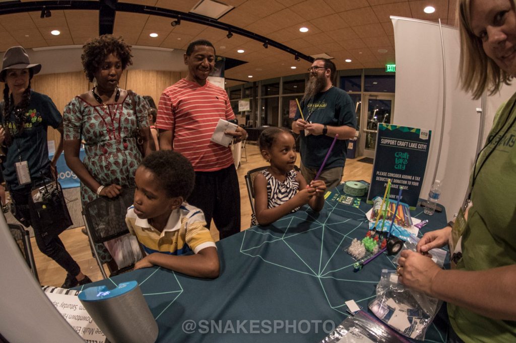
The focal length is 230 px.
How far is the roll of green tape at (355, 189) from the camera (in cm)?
164.1
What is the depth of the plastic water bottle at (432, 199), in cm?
143.8
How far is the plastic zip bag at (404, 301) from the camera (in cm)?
65.0
